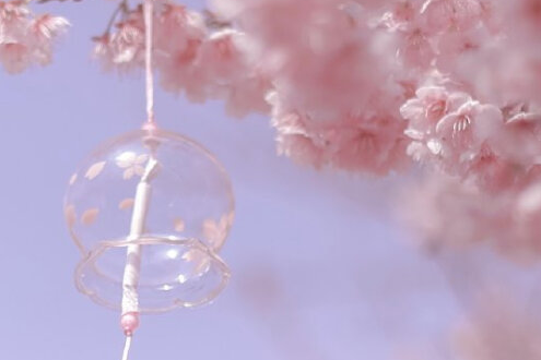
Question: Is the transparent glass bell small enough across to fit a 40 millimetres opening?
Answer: nope

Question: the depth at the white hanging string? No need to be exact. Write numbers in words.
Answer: seven hundred seventy-nine millimetres

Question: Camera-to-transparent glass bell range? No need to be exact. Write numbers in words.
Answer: seven hundred seventy-seven millimetres

